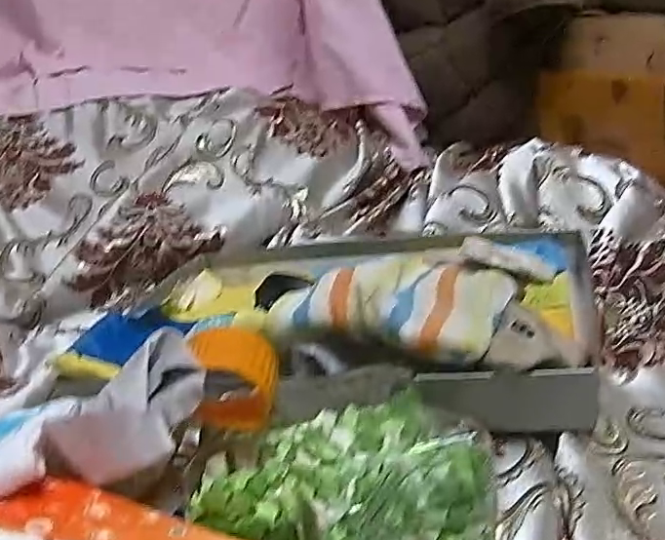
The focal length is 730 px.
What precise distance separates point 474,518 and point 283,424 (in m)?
0.112

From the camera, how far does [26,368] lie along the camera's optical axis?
54.6cm

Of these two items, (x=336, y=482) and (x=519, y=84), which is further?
(x=519, y=84)

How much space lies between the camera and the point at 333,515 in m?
0.284

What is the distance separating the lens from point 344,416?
1.173ft

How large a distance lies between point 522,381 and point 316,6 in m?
0.724

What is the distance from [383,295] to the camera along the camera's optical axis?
1.309ft

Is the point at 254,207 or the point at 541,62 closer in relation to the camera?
the point at 254,207

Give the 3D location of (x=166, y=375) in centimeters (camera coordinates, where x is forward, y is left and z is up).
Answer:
(31.5, 7.4, -4.7)

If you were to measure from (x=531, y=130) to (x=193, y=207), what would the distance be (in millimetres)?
454

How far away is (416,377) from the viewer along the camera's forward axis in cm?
37.6

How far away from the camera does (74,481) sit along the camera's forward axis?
0.316 m

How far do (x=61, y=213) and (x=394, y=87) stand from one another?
1.490 feet

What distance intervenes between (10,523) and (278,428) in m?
0.142

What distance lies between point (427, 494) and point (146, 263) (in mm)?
477

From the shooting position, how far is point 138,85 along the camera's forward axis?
95.3 cm

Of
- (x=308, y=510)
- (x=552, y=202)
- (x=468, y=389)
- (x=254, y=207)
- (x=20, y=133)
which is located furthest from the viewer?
(x=20, y=133)

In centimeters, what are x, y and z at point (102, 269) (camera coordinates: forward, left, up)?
(68.4, 22.2, 0.4)

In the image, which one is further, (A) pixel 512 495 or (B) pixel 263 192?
(B) pixel 263 192

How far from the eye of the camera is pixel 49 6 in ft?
3.521

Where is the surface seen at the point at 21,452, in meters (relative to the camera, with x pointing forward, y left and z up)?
(0.295, 0.138, -0.079)

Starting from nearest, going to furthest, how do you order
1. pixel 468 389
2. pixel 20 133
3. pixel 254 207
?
pixel 468 389 → pixel 254 207 → pixel 20 133

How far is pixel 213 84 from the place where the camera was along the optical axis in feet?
3.359
